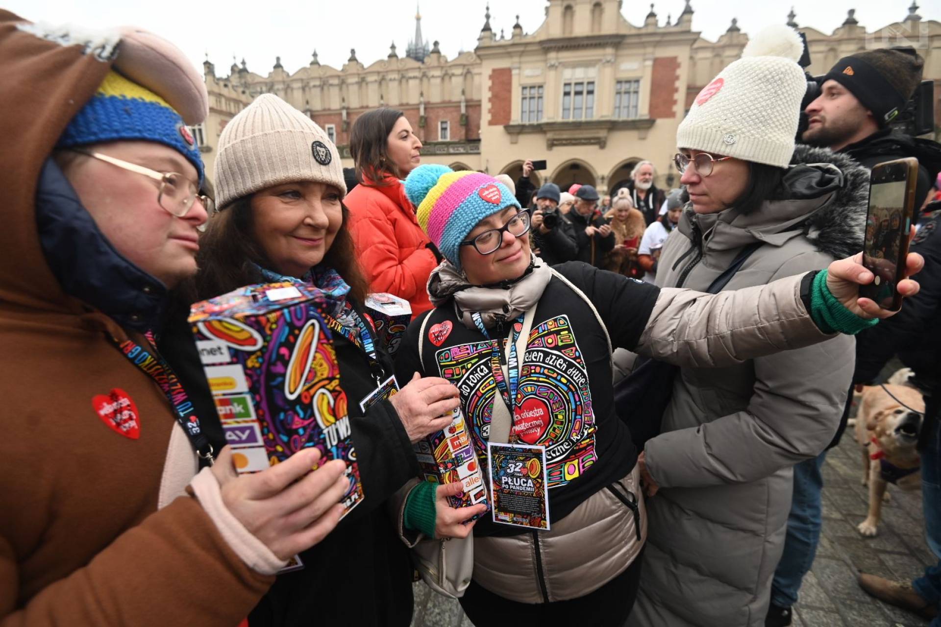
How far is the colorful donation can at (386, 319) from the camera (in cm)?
181.8
